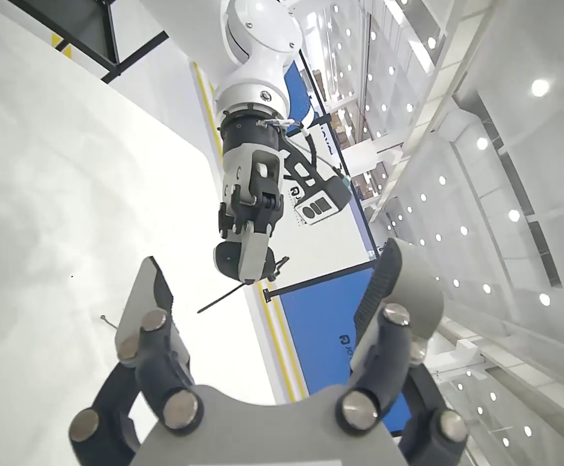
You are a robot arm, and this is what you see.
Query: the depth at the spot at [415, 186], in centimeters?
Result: 594.9cm
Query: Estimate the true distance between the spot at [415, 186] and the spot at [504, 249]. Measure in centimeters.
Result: 257.1cm
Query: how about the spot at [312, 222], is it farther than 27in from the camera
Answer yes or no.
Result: No
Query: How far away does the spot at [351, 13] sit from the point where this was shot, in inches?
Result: 191.1in
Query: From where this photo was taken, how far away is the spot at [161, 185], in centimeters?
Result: 50.1cm
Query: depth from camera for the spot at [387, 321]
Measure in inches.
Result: 3.0in
